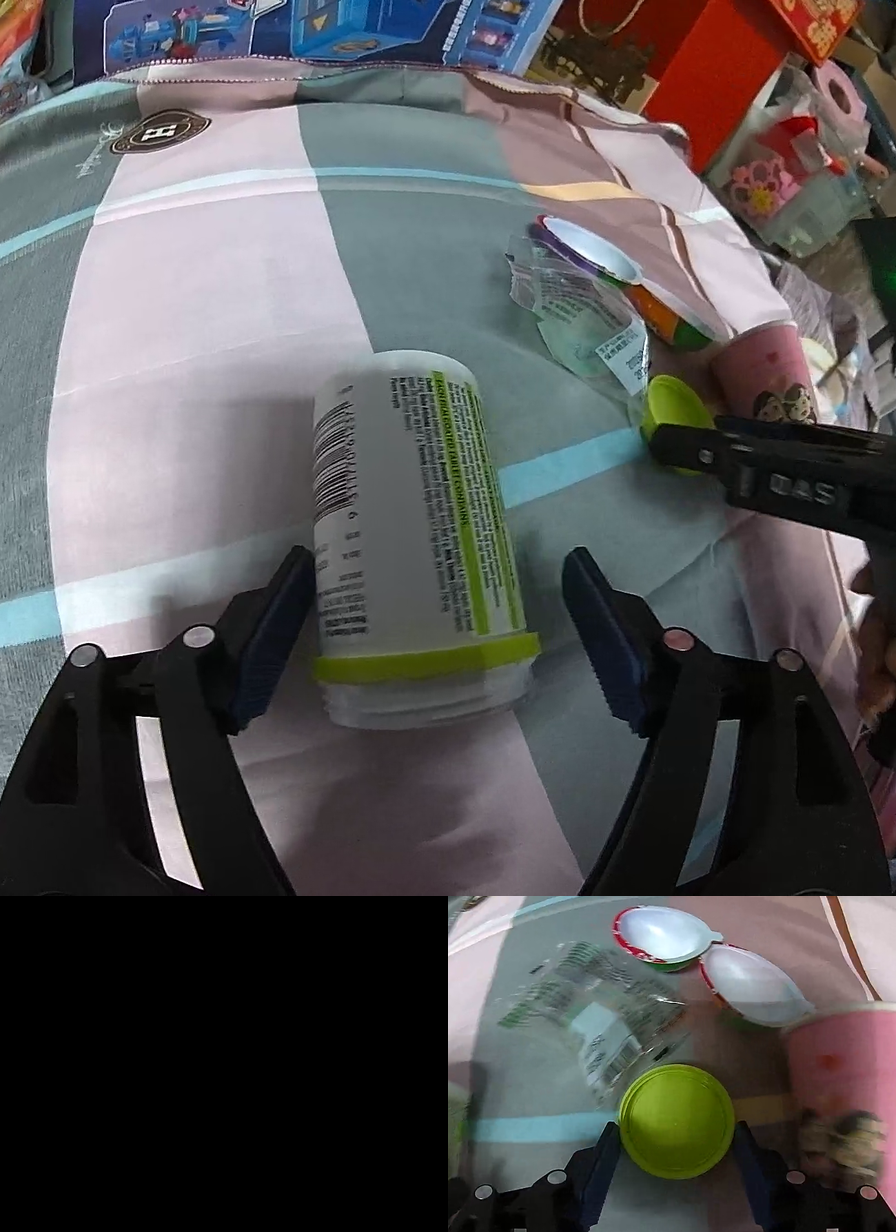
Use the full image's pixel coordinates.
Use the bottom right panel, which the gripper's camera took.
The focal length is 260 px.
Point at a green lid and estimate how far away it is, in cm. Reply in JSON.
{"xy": [675, 1121], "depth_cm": 12.3}
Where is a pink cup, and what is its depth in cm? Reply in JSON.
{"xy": [854, 1096], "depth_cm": 7.6}
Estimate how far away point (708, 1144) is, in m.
0.119
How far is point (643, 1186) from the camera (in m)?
0.122
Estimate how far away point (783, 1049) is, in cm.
14.1
